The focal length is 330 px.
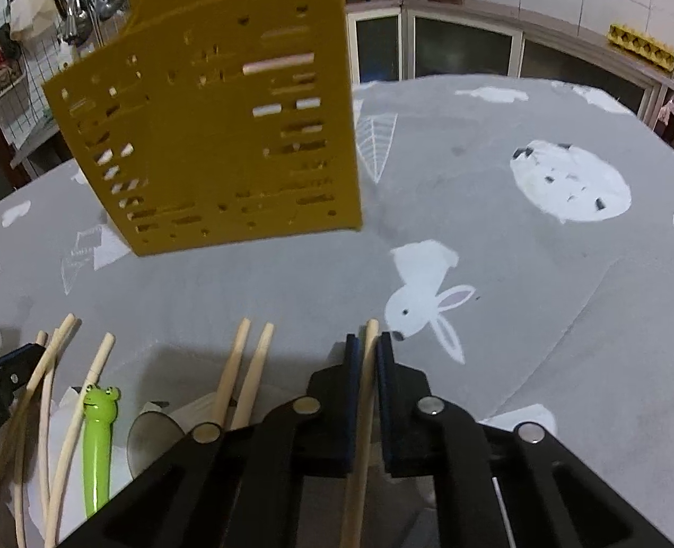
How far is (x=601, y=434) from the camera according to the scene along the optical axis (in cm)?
9.0

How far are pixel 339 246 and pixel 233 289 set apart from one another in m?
0.059

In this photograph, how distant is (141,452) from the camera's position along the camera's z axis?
0.332 ft

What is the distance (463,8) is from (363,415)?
51.48 inches

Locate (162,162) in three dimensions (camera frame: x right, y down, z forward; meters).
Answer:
(-0.087, -0.053, 0.137)

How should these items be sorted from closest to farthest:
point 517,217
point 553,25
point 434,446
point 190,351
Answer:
point 434,446 < point 190,351 < point 517,217 < point 553,25

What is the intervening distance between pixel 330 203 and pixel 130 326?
0.130 meters

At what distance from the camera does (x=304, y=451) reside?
6.5 centimetres

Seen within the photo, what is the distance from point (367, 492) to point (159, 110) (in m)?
0.175

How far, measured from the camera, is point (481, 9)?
0.811 metres

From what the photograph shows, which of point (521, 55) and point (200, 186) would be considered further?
point (521, 55)

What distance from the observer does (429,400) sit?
0.076m

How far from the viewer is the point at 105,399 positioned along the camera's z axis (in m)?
0.119

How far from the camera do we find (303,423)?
0.071 metres

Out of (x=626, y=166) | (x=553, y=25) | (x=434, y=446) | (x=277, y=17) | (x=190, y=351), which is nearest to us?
(x=434, y=446)

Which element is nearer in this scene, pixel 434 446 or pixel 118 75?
pixel 434 446

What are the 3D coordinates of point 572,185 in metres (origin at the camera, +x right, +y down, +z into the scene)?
(0.163, -0.060, 0.178)

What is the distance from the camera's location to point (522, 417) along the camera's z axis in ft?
0.344

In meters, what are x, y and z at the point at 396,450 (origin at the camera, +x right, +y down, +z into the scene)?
(0.012, 0.039, 0.064)

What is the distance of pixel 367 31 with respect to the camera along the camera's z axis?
3.332 ft

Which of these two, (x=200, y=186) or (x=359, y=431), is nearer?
(x=359, y=431)

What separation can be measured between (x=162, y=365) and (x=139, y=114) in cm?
11.7
